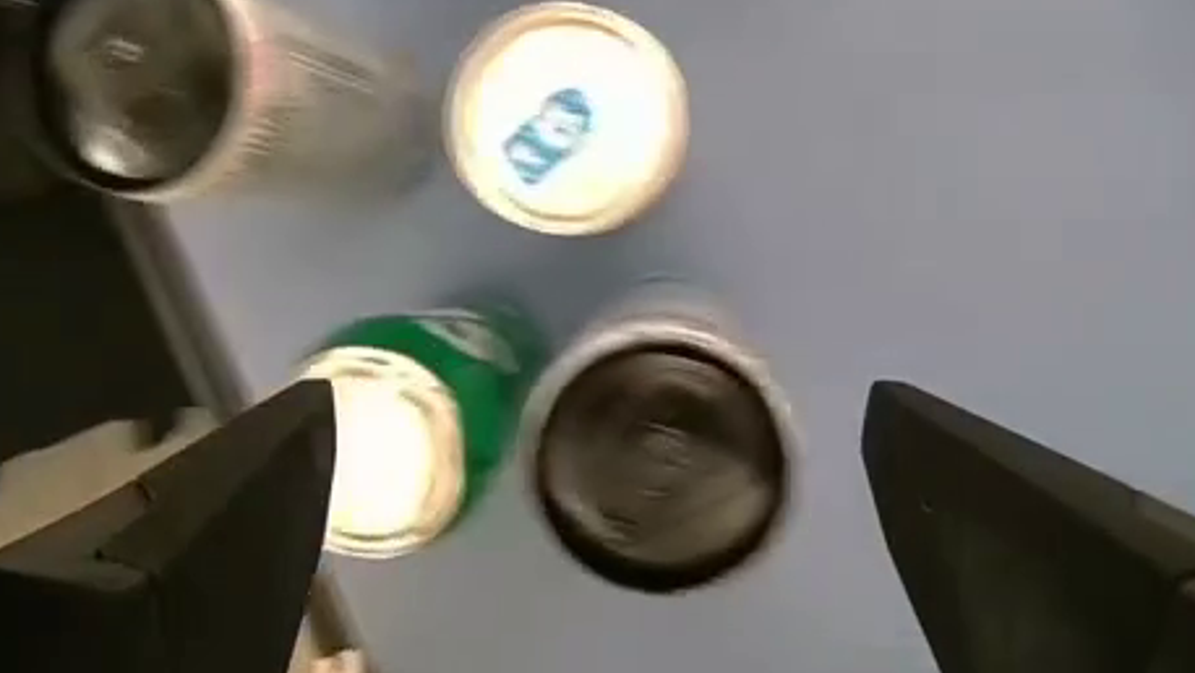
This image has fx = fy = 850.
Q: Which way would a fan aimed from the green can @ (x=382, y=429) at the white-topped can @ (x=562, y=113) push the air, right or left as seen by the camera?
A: Right.
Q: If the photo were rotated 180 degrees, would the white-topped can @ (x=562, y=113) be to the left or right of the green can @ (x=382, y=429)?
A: Left.
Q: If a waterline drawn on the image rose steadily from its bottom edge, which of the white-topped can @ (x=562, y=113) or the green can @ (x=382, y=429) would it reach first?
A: The green can.
